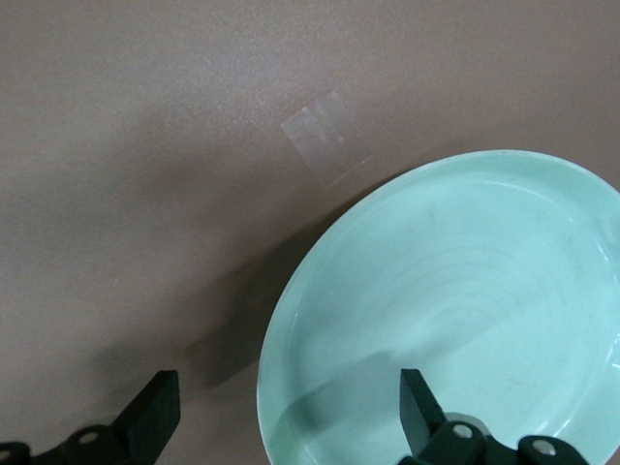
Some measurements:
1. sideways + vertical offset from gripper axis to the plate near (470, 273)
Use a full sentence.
Aligning the claw with the plate near (470, 273) in the gripper frame takes 0.080 m to the right and 0.045 m up.
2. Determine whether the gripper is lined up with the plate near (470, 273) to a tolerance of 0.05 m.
no
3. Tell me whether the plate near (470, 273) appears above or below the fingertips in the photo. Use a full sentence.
The plate near (470, 273) appears above the fingertips in the photo.
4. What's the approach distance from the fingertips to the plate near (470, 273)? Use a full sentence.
The axial distance from the jaws to the plate near (470, 273) is 0.006 m.
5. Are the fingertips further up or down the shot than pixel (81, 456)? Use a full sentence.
The fingertips are further up in the shot.
